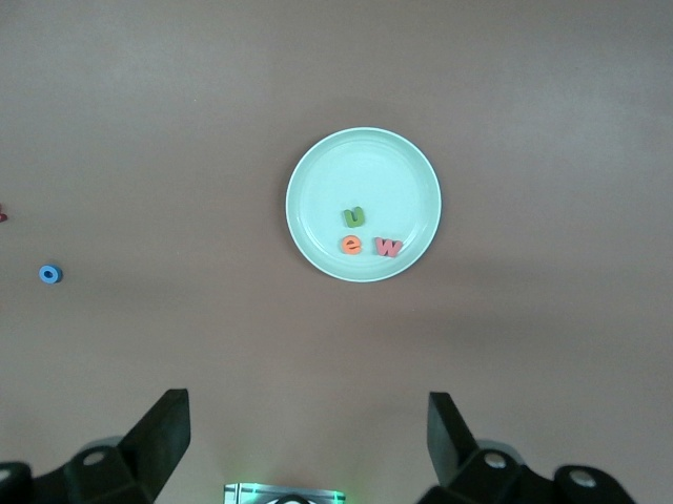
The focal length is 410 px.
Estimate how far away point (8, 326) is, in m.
0.576
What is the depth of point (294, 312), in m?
0.577
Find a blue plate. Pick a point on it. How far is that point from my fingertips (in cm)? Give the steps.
Where the fingertips would meet: pixel (312, 401), depth ~ 16.4 cm
Blue plate: pixel (370, 168), depth ~ 52.1 cm
Ahead = object depth - fingertip depth = 52.1 - 16.4 = 35.7 cm
Right of the fingertips ~ 5.1 cm
Down from the fingertips ~ -16.9 cm
Straight-line distance = sqrt(ahead**2 + right**2 + down**2) = sqrt(35.7**2 + 5.1**2 + (-16.9)**2) = 39.8 cm
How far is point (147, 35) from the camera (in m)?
0.484
